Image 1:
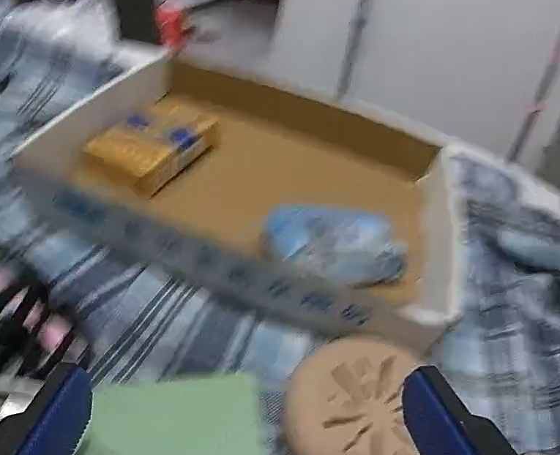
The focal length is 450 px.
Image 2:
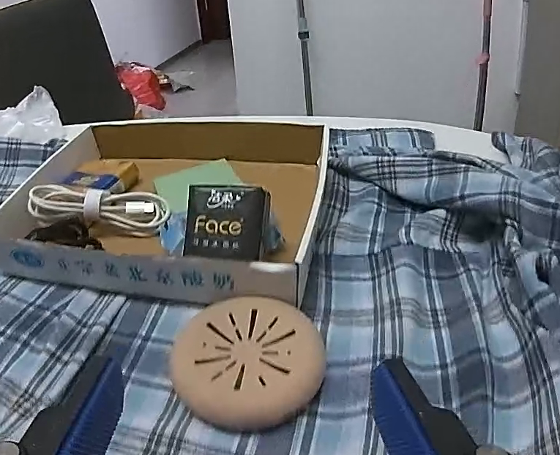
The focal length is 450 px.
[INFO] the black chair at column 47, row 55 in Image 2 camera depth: 983 mm
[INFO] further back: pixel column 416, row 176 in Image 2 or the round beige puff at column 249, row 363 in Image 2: pixel column 416, row 176 in Image 2
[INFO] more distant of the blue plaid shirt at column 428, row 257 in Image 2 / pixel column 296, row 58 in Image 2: pixel column 296, row 58 in Image 2
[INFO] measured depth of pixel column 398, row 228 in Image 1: 302 mm
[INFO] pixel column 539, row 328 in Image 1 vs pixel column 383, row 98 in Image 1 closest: pixel column 539, row 328 in Image 1
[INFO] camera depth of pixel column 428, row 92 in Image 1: 1310 mm
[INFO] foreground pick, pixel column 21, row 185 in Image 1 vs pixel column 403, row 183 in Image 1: pixel column 21, row 185 in Image 1
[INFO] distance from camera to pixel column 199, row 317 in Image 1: 211 mm
